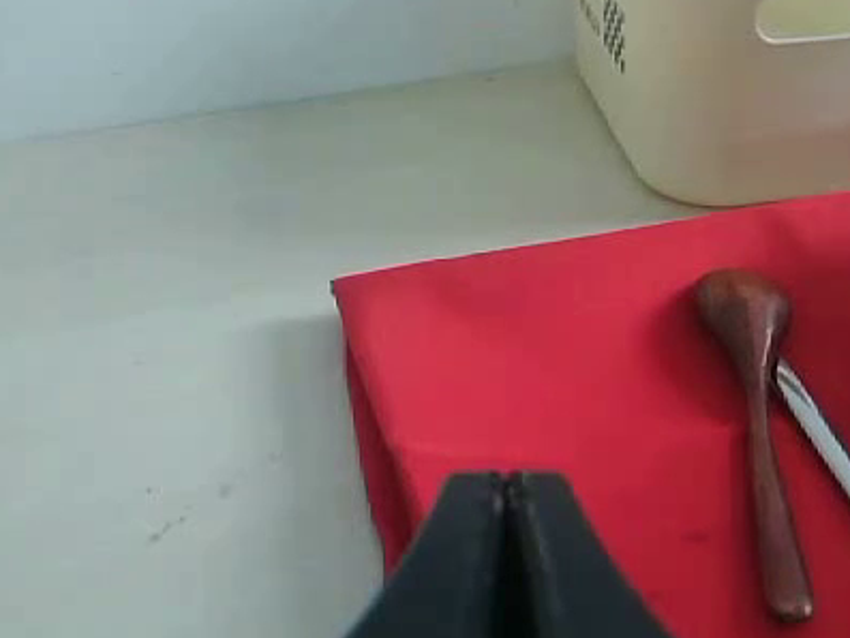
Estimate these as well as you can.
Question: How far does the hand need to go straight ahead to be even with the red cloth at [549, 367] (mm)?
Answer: 280 mm.

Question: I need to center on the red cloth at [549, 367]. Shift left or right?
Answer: Right.

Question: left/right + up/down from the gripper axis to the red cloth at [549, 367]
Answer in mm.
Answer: Right 17 mm, down 114 mm.

